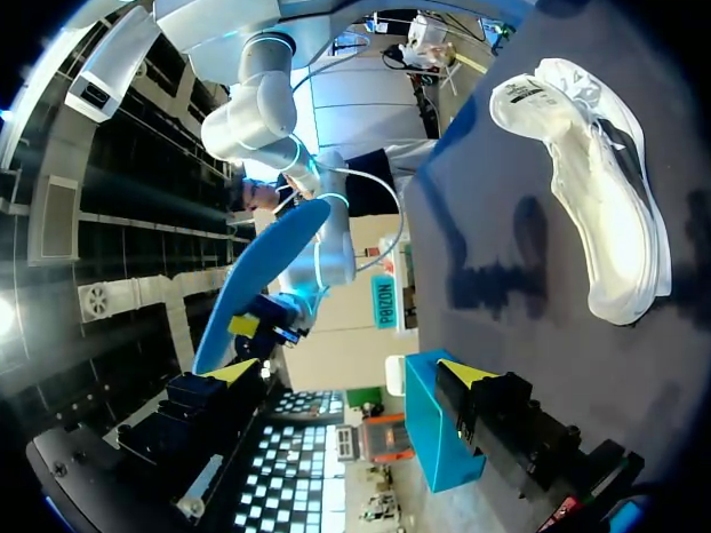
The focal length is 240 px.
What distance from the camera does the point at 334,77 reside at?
2002 millimetres

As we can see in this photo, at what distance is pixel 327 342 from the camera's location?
2.550m

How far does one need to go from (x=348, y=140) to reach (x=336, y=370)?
2472 millimetres

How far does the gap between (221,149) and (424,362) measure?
29.97 inches

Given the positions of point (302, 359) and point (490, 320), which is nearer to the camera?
point (490, 320)

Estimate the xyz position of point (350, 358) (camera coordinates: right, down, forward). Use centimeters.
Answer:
(-5.5, 103.7, 258.8)

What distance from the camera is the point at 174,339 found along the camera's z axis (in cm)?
417.2

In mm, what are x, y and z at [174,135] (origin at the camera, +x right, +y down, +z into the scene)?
(-4261, -3154, 3886)

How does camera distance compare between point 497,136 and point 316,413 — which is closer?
point 497,136

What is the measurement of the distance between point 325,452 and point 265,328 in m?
7.571

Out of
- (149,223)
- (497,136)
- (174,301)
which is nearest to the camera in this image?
(497,136)

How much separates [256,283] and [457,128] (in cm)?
55.2

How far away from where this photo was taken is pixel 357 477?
5.055 metres

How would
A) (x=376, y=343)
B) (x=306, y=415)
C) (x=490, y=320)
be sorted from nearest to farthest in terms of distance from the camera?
(x=490, y=320)
(x=376, y=343)
(x=306, y=415)

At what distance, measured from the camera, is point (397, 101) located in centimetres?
210.9

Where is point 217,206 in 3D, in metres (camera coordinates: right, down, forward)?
(-3.794, -1.684, 5.766)

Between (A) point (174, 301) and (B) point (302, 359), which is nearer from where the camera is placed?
(B) point (302, 359)

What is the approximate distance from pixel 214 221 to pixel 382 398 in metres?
6.690

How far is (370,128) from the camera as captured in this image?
2.128 metres

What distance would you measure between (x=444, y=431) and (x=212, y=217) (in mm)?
6836

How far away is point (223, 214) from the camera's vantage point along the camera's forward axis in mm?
5972

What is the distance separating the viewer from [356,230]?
7.389ft

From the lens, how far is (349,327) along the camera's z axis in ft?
8.296
